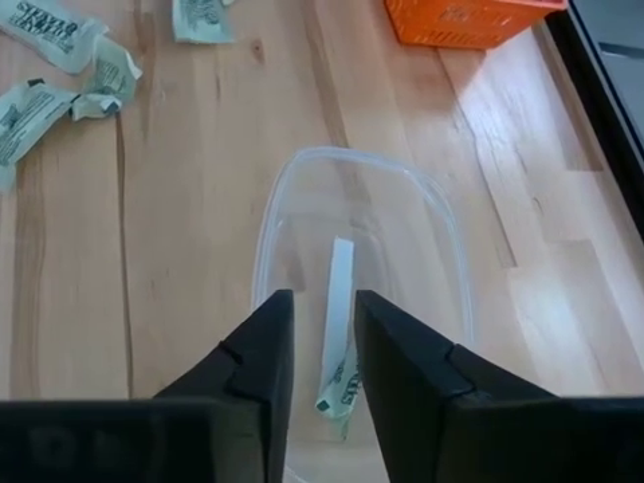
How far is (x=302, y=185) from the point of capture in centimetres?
24.5

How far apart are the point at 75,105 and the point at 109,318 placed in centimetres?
10.2

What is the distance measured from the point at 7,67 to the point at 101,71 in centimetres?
4.6

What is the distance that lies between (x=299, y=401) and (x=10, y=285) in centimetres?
13.6

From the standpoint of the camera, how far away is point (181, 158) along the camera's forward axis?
22.4cm

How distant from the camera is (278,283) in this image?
219 millimetres

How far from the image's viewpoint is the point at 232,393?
0.06 metres

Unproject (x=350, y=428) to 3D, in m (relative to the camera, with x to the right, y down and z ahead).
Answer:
(0.013, 0.088, 0.206)

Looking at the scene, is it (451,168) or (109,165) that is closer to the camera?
(109,165)

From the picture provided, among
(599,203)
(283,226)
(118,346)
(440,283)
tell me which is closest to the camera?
(118,346)

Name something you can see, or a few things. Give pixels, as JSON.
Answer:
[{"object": "clear tub", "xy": [356, 283]}]

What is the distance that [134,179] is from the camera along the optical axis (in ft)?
0.69

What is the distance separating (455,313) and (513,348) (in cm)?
4.1

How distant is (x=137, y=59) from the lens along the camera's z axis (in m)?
0.23

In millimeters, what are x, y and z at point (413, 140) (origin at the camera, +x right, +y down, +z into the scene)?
(59, -66, 289)

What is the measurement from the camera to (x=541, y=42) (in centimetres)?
38.3

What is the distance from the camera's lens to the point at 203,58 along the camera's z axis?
0.25 meters

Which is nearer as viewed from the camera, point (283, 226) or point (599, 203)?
point (283, 226)
